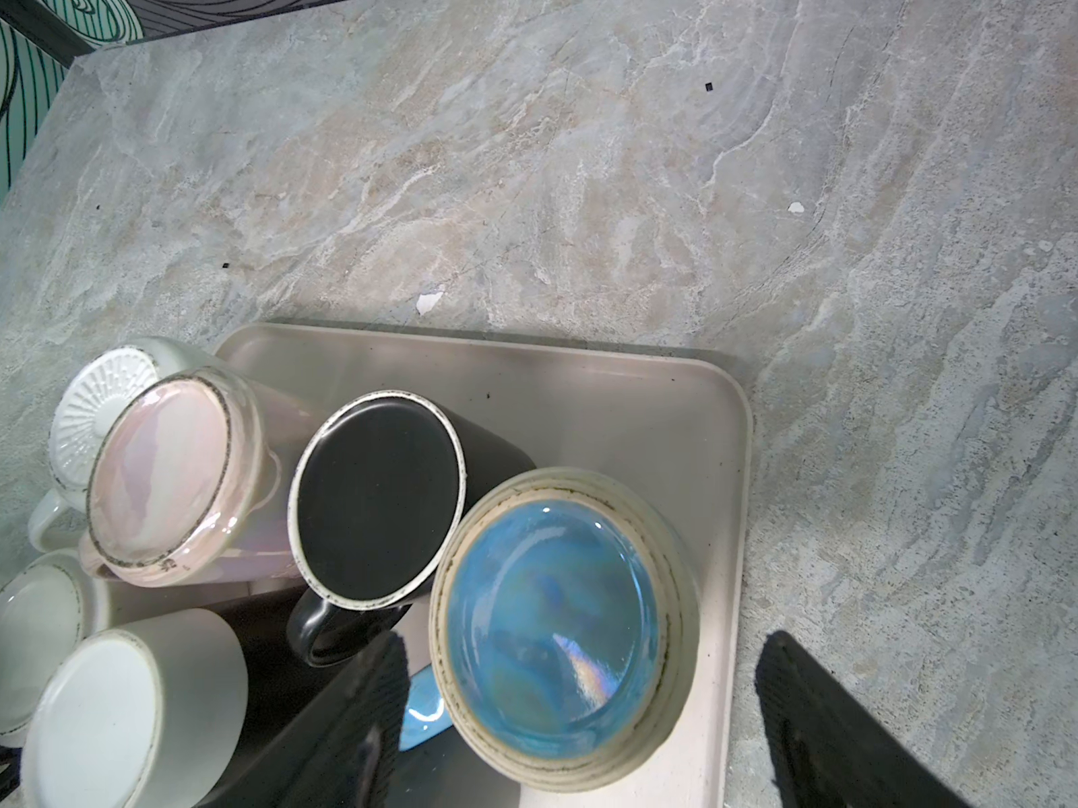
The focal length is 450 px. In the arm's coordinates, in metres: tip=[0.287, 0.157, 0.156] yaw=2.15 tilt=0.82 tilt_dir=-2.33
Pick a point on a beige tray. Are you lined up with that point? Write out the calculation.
Beige tray: at (644, 419)
Spot straight below the gripper: (606, 634)
Gap right in the image ≈ 0.004 m
Gap up in the image ≈ 0.093 m
Image right, in the arm's axes = (cos(yaw), sin(yaw)) = (cos(2.15), sin(2.15)) = (-0.547, 0.837)
Image up, in the arm's axes = (-sin(yaw), cos(yaw)) = (-0.837, -0.547)
Move = gap right * image right + gap up * image up = 0.004 * (-0.547, 0.837) + 0.093 * (-0.837, -0.547) = (-0.080, -0.048) m
Goal = tip + move = (0.287, 0.157) + (-0.080, -0.048) = (0.207, 0.109) m
Distance to move = sqrt((-0.080)^2 + (-0.048)^2) = 0.093 m
Lined up (within 0.02 m)? 0.093 >= 0.02, so no
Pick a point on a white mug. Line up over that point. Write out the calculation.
White mug: at (56, 604)
Spot straight below the gripper: (606, 634)
Gap right in the image ≈ -0.283 m
Gap up in the image ≈ -0.003 m
Image right, in the arm's axes = (cos(yaw), sin(yaw)) = (cos(2.15), sin(2.15)) = (-0.547, 0.837)
Image up, in the arm's axes = (-sin(yaw), cos(yaw)) = (-0.837, -0.547)
Move = gap right * image right + gap up * image up = -0.283 * (-0.547, 0.837) + (-0.003) * (-0.837, -0.547) = (0.157, -0.235) m
Goal = tip + move = (0.287, 0.157) + (0.157, -0.235) = (0.444, -0.078) m
Distance to move = sqrt(0.157^2 + (-0.235)^2) = 0.283 m
Lined up already (within 0.02 m)? 0.283 >= 0.02, so no
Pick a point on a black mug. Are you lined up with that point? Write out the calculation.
Black mug: at (397, 466)
Spot straight below the gripper: (606, 634)
Gap right in the image ≈ -0.089 m
Gap up in the image ≈ 0.052 m
Image right, in the arm's axes = (cos(yaw), sin(yaw)) = (cos(2.15), sin(2.15)) = (-0.547, 0.837)
Image up, in the arm's axes = (-sin(yaw), cos(yaw)) = (-0.837, -0.547)
Move = gap right * image right + gap up * image up = -0.089 * (-0.547, 0.837) + 0.052 * (-0.837, -0.547) = (0.005, -0.103) m
Goal = tip + move = (0.287, 0.157) + (0.005, -0.103) = (0.292, 0.054) m
Distance to move = sqrt(0.005^2 + (-0.103)^2) = 0.103 m
Lined up (within 0.02 m)? 0.103 >= 0.02, so no
